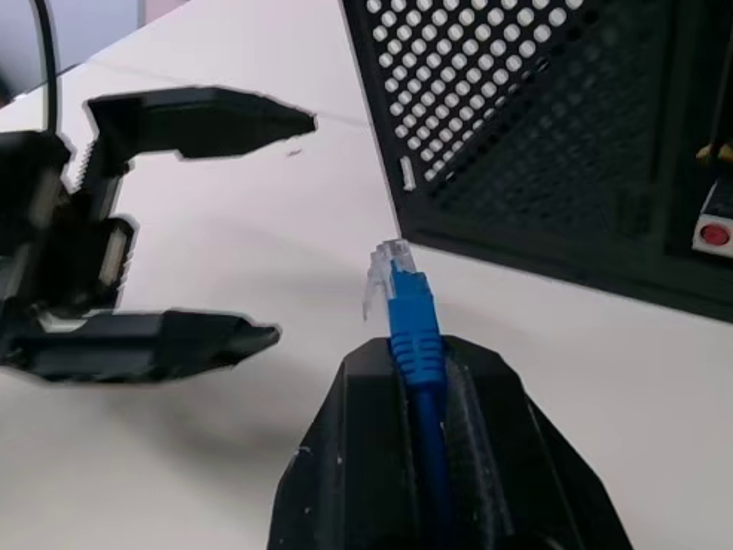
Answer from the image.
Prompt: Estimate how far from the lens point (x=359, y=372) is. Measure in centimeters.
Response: About 7.8 cm.

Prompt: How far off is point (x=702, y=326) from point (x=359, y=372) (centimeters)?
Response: About 19.6 cm.

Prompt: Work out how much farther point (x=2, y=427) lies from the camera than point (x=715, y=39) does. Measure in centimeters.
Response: About 9.6 cm.

